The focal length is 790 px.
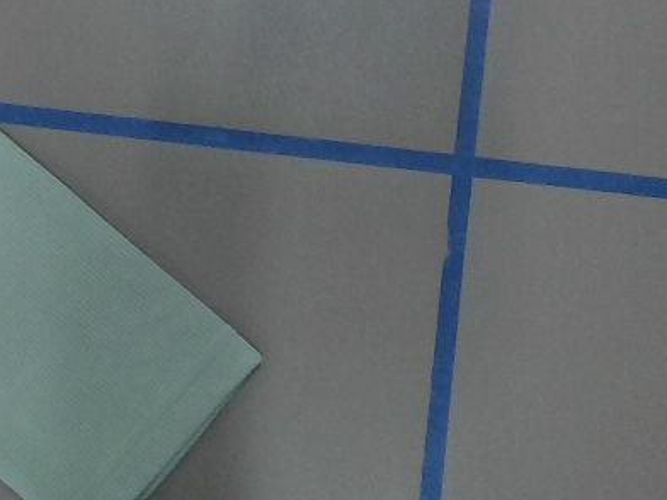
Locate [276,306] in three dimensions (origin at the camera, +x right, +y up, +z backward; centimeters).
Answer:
(-2.7, -2.7, -37.7)

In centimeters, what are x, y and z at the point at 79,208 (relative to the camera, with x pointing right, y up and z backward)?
(-12.3, 2.0, -37.2)

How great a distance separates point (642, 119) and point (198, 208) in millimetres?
218

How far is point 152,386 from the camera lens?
0.371 metres

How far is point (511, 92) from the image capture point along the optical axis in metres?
0.385

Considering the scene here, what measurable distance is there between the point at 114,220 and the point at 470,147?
0.576ft

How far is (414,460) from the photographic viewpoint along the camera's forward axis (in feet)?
1.242

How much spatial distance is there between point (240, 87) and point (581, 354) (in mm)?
206

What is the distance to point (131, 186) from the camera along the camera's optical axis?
1.230 ft

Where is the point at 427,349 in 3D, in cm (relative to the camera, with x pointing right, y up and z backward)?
(4.4, -4.7, -38.0)

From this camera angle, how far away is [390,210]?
381 millimetres

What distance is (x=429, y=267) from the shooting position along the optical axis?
1.251 feet

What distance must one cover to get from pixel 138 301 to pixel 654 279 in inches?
9.65

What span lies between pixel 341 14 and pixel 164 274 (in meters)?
0.153

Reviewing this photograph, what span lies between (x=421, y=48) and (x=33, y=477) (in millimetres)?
277

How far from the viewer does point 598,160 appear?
0.387 m

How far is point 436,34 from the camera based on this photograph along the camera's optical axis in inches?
15.12

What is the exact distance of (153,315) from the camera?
37.2cm
